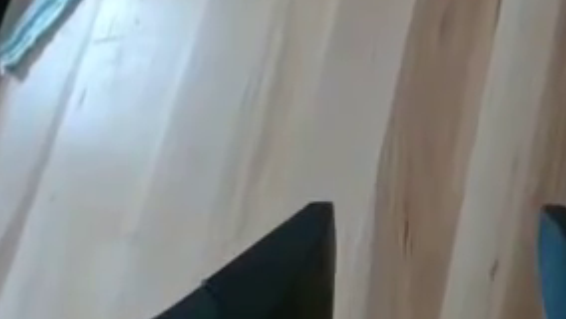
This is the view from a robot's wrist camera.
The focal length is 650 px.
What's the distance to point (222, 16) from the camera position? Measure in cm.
Around 38.0 cm
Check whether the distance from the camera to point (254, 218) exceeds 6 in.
Yes
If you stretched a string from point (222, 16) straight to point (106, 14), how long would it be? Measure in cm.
Around 9.7 cm
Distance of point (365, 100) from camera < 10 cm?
No
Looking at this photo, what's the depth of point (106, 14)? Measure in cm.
Around 43.6 cm
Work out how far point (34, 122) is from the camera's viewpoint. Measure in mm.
Around 444 mm
